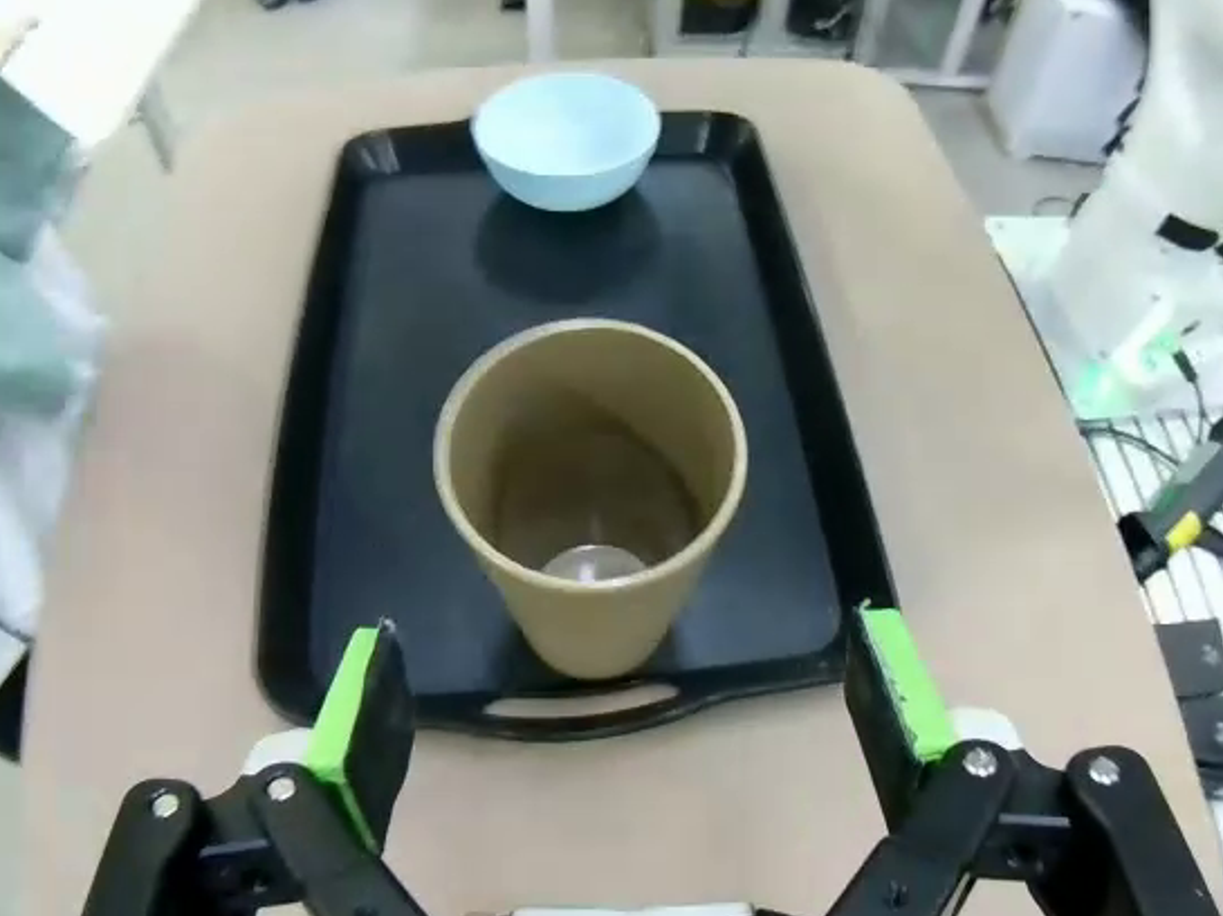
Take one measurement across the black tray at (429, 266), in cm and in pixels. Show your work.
Actual span ~ 28.8 cm
Opposite edges: (279, 439), (844, 418)
Span in pixels = sqrt((844 - 279)**2 + (439 - 418)**2) = 565 px
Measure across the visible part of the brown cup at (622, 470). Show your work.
Actual span ~ 8.6 cm
Opposite edges: (479, 560), (732, 402)
Span in pixels = sqrt((732 - 479)**2 + (560 - 402)**2) = 298 px
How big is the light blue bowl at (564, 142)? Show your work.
Actual span ~ 11.0 cm
Opposite edges: (476, 141), (656, 141)
Span in pixels = 656 - 476 = 180 px
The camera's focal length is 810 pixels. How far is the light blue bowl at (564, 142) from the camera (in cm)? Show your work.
Depth = focal length * actual span / span in pixels = 810 * 11.0 / 180 = 49.5 cm
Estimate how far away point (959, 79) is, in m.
2.219
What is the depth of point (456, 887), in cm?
28.9
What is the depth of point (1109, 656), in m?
0.373
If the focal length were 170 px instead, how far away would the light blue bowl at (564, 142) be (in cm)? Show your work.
Depth = focal length * actual span / span in pixels = 170 * 11.0 / 180 = 10.4 cm
